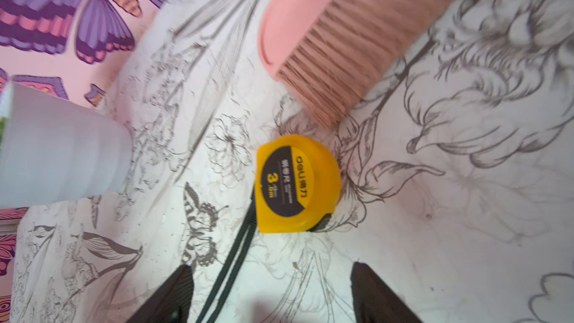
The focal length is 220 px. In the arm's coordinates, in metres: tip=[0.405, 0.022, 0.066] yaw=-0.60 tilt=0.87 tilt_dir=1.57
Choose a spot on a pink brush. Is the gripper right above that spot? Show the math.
Pink brush: pixel (337, 45)
Where the gripper would land: (321, 255)
Offset right in the image ≈ 0.022 m
Offset up in the image ≈ 0.125 m
Image right, in the arm's axes = (cos(yaw), sin(yaw)) = (cos(-0.60), sin(-0.60)) = (0.825, -0.565)
Image up, in the arm's axes = (-sin(yaw), cos(yaw)) = (0.565, 0.825)
Move = offset right * image right + offset up * image up = 0.022 * (0.825, -0.565) + 0.125 * (0.565, 0.825) = (0.089, 0.091) m
Target = tip + move = (0.405, 0.022) + (0.089, 0.091) = (0.494, 0.113) m
Length of the move = sqrt(0.089^2 + 0.091^2) = 0.127 m
Lined up (within 0.02 m)? 0.127 >= 0.02, so no
